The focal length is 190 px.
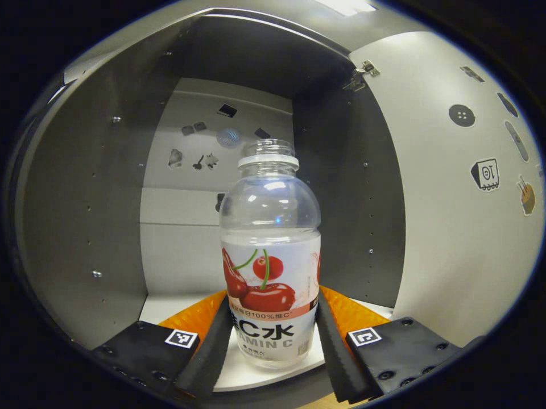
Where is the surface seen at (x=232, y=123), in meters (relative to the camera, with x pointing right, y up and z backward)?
(-0.105, 0.240, -0.422)

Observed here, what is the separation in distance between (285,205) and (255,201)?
1.7 cm

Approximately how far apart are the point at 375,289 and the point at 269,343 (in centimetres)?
23.9

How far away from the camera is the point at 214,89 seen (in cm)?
40.5

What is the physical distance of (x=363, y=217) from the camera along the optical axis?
28.9 cm

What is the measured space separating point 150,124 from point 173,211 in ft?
0.671

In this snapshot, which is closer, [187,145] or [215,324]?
[215,324]

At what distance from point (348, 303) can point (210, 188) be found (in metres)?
0.354

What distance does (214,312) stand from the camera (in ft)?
0.319

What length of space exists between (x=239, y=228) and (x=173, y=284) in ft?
1.078

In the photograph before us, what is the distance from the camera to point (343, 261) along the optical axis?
12.53 inches

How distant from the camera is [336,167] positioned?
35.4cm

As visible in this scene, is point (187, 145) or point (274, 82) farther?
point (274, 82)

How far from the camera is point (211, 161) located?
0.386 metres

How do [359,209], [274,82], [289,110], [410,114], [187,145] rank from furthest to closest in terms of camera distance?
1. [289,110]
2. [274,82]
3. [187,145]
4. [359,209]
5. [410,114]

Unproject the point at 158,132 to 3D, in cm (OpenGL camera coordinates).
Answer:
(-26.0, 18.9, -32.6)

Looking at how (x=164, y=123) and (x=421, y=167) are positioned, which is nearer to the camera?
(x=421, y=167)

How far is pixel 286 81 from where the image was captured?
0.423m

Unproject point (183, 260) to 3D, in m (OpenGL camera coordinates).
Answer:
(-0.182, -0.130, -0.325)

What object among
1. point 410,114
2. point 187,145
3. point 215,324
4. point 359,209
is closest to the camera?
point 215,324

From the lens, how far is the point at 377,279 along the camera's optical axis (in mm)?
242

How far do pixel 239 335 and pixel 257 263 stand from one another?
77 millimetres

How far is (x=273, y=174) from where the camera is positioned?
0.109 m
